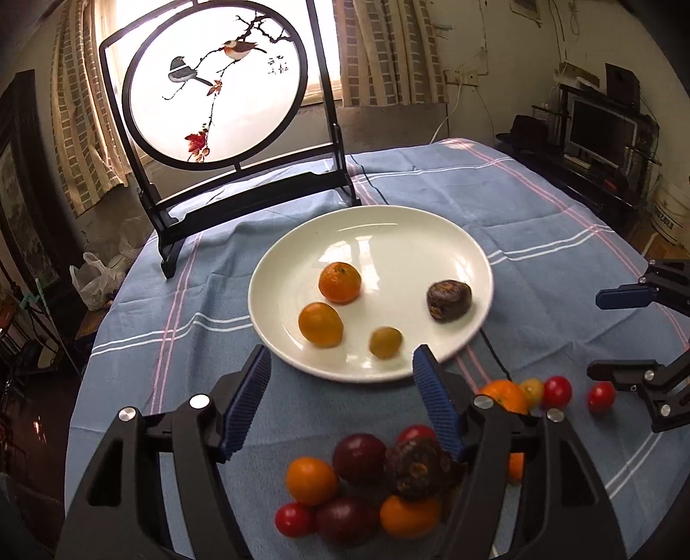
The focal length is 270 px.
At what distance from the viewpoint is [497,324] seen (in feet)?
0.73

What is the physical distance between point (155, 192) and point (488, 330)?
53.9cm

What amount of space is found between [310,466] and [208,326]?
198mm

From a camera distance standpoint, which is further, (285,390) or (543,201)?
(543,201)

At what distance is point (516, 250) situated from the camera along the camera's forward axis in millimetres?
301

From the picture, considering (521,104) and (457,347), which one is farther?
(521,104)

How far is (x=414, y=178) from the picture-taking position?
0.49 metres

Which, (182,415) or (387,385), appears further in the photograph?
(387,385)

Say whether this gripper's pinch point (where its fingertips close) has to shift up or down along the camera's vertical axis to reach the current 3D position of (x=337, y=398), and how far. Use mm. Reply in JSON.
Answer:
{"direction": "down", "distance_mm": 61}

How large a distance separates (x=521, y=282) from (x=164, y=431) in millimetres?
335

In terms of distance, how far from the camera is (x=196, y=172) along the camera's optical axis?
96.0 centimetres

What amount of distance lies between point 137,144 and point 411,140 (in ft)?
3.58

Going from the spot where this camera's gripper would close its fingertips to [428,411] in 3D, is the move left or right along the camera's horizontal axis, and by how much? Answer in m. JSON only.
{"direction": "right", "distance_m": 0.034}

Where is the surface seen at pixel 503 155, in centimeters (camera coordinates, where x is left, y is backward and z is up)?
(-41.6, -52.6, 32.8)

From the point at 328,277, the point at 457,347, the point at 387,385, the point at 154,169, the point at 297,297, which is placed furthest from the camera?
the point at 154,169

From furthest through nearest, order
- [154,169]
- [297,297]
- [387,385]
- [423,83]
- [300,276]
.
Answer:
[154,169] → [423,83] → [300,276] → [297,297] → [387,385]

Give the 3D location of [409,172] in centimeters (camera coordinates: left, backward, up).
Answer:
(-14.8, -52.3, 24.0)

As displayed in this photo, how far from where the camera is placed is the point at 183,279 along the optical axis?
14.11 inches

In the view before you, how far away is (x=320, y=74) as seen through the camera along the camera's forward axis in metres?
0.31

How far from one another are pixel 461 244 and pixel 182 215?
1.925 feet

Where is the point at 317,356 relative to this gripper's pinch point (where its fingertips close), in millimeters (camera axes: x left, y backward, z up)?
(20, -97, -30)

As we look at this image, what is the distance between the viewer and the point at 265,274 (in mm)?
296

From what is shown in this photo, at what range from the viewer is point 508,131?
1028mm

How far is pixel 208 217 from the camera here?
41.6cm

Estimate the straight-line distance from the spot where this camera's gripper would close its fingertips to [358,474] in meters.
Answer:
0.09

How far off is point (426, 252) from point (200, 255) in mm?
348

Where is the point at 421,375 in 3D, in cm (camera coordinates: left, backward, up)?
(-3.4, -10.5, -3.9)
